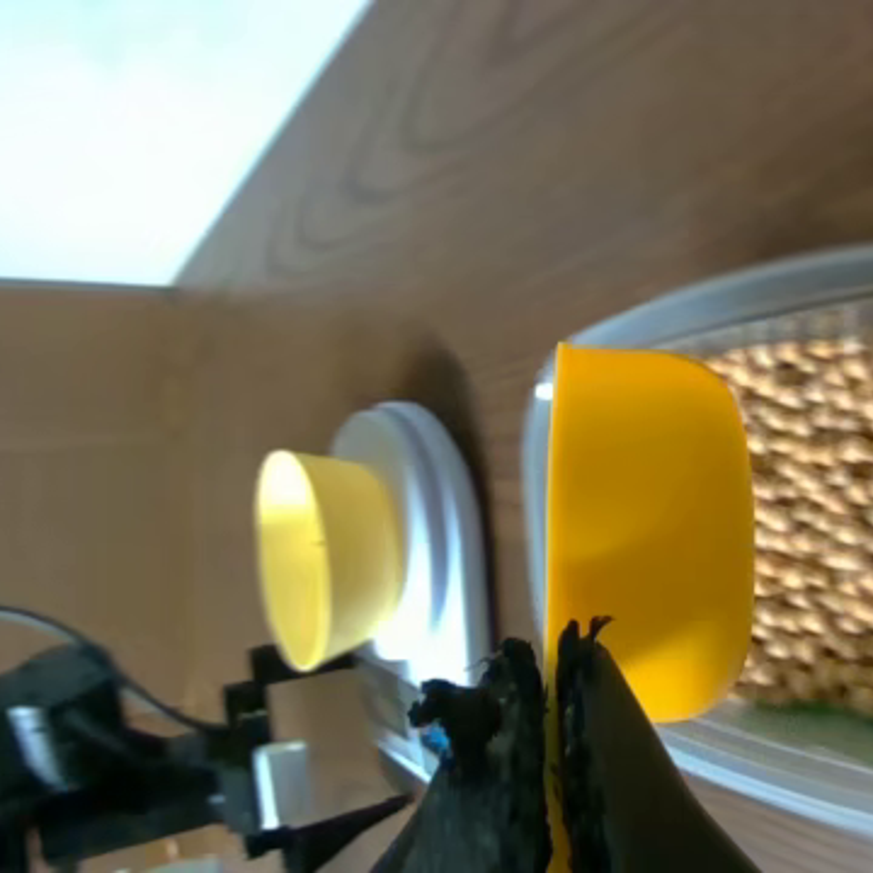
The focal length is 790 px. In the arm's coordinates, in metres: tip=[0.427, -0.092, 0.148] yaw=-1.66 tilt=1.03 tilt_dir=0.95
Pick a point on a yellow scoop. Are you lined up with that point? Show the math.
Yellow scoop: at (648, 561)
Where the gripper would land, going straight down: (684, 682)
Gap right in the picture ≈ -0.005 m
Gap up in the picture ≈ 0.017 m
Picture right, in the arm's axes = (cos(yaw), sin(yaw)) = (cos(-1.66), sin(-1.66)) = (-0.089, -0.996)
Picture up, in the arm's axes = (-sin(yaw), cos(yaw)) = (0.996, -0.089)
Move = gap right × picture right + gap up × picture up = -0.005 × (-0.089, -0.996) + 0.017 × (0.996, -0.089) = (0.017, 0.003) m
New position = tip + move = (0.427, -0.092) + (0.017, 0.003) = (0.444, -0.089) m
Length of the move = √(0.017² + 0.003²) = 0.017 m
Lined up (within 0.02 m)? 0.017 < 0.02, so yes
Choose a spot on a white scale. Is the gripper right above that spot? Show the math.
White scale: at (432, 638)
Where the gripper would land, going straight down: (684, 682)
Gap right in the picture ≈ -0.299 m
Gap up in the picture ≈ -0.071 m (as if seen from straight overhead; perspective puts the point's pixel above the landing spot)
Picture right, in the arm's axes = (cos(yaw), sin(yaw)) = (cos(-1.66), sin(-1.66)) = (-0.089, -0.996)
Picture up, in the arm's axes = (-sin(yaw), cos(yaw)) = (0.996, -0.089)
Move = gap right × picture right + gap up × picture up = -0.299 × (-0.089, -0.996) + (-0.071) × (0.996, -0.089) = (-0.044, 0.304) m
New position = tip + move = (0.427, -0.092) + (-0.044, 0.304) = (0.383, 0.212) m
Length of the move = √((-0.044)² + 0.304²) = 0.307 m
Lined up (within 0.02 m)? 0.307 ≥ 0.02, so no
